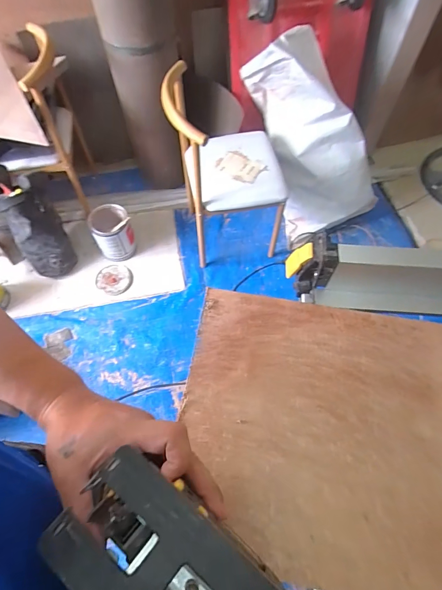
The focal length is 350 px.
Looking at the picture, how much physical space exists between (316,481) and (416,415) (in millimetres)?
153

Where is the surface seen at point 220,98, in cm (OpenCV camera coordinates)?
(-0.1, -85.3, 150.9)

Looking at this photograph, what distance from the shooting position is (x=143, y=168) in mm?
1841

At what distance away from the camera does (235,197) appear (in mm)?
1226

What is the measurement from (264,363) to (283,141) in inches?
48.00

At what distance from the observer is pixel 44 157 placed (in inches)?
52.01

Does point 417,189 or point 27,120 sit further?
point 417,189

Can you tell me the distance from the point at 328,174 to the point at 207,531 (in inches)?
57.01

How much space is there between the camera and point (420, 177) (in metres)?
1.724

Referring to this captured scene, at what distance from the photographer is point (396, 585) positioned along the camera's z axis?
36.0 cm

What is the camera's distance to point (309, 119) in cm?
135.1

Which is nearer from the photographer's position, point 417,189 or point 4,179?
point 4,179

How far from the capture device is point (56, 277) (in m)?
1.578

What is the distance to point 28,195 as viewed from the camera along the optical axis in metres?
1.334

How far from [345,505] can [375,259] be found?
30.9 centimetres

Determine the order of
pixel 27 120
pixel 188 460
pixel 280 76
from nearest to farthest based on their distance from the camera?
1. pixel 188 460
2. pixel 27 120
3. pixel 280 76

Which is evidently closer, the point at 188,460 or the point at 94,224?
the point at 188,460

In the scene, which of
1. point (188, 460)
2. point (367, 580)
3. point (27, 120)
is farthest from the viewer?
point (27, 120)

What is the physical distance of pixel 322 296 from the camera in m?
0.555

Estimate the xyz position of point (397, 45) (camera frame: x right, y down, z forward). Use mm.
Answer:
(691, -975, 1357)

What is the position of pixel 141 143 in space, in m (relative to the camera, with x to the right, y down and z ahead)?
(-0.384, -0.731, 1.679)

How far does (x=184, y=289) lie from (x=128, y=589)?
4.461ft

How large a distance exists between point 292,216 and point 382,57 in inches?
28.73
